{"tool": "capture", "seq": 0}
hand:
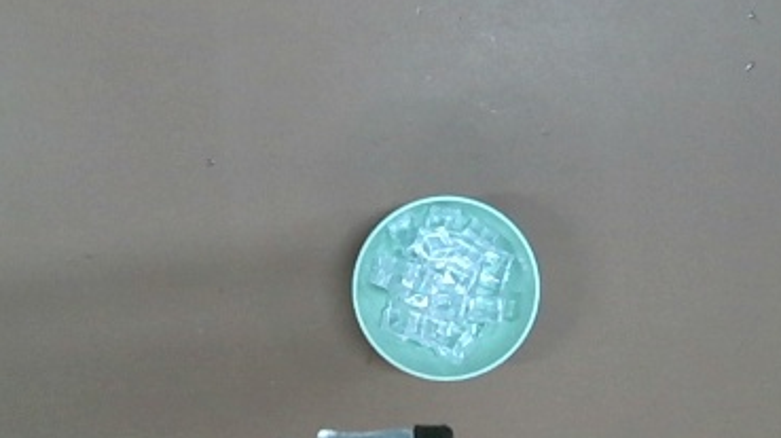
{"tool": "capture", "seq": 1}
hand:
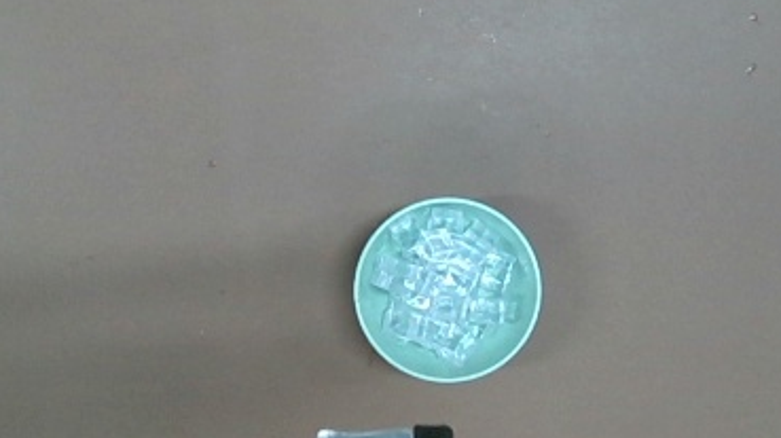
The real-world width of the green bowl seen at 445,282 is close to 5.3 in.
